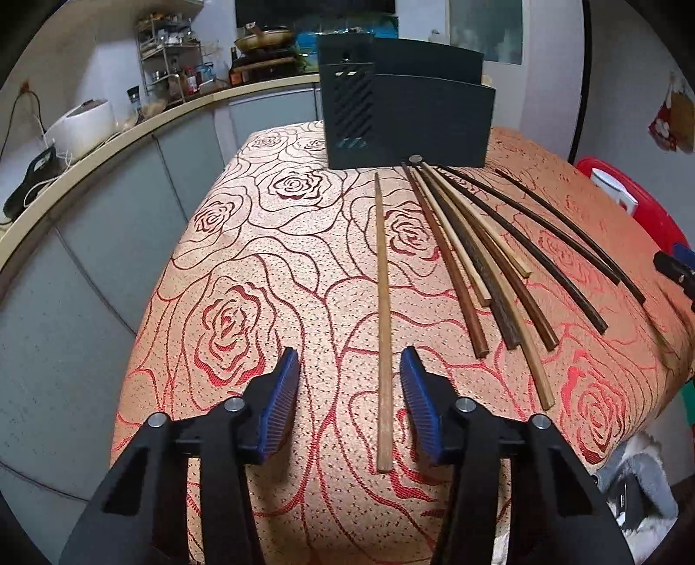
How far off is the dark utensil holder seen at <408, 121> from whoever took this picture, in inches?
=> It's roughly 9.9 inches from the lens.
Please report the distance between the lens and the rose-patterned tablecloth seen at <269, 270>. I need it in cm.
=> Its depth is about 17.6 centimetres.
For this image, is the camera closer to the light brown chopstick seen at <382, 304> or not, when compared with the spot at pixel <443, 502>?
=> no
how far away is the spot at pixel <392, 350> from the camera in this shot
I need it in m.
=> The depth is 0.132 metres.
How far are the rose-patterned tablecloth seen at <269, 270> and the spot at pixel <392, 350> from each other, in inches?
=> Approximately 3.8 inches.
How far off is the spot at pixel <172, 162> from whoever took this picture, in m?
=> About 0.642 metres.
